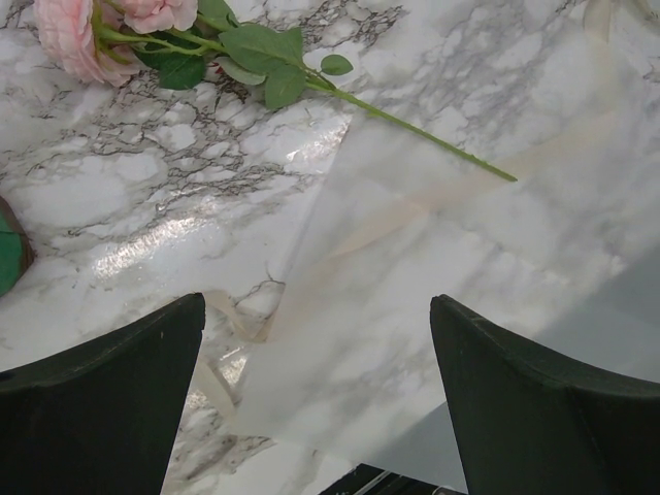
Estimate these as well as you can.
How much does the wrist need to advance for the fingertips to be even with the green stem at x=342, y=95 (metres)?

0.28 metres

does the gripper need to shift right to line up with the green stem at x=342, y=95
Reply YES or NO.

YES

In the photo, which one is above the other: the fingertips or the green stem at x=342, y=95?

the green stem at x=342, y=95

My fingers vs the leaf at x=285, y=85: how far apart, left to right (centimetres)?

left by 3 centimetres

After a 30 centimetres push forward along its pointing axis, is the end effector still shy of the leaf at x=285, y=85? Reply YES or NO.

NO

